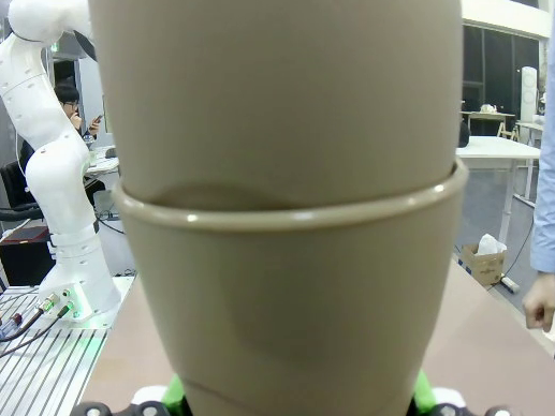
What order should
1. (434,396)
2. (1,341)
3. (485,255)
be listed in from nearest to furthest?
(434,396), (1,341), (485,255)

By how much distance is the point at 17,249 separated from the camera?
197.6cm

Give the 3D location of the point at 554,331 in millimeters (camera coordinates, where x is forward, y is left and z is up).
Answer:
(1596, -1479, -632)

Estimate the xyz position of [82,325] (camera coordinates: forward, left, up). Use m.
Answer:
(0.742, 0.430, -0.253)

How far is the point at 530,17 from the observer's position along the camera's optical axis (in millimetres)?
4914

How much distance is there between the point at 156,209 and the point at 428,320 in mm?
58

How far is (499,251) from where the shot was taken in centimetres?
210.0

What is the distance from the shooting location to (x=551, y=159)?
531 millimetres

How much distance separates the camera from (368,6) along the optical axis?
0.154 ft

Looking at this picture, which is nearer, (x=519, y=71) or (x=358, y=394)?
(x=358, y=394)

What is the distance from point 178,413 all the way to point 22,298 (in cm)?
102.8

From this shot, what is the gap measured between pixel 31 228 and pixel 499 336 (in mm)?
2642

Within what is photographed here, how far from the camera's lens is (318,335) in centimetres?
6.3

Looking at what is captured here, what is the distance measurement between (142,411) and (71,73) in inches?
240.70

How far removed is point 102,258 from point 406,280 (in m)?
0.87

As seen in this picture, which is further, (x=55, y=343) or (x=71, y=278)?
(x=71, y=278)

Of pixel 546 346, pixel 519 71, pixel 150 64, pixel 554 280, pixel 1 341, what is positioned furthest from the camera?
pixel 519 71

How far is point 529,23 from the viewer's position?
4.95 meters

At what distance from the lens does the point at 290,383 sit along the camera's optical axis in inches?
2.67

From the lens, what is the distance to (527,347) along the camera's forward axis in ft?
1.36

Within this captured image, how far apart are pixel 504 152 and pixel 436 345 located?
5.688 feet

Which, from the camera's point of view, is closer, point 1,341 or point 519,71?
point 1,341

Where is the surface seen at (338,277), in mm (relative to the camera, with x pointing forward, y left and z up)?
(59, -10, -11)
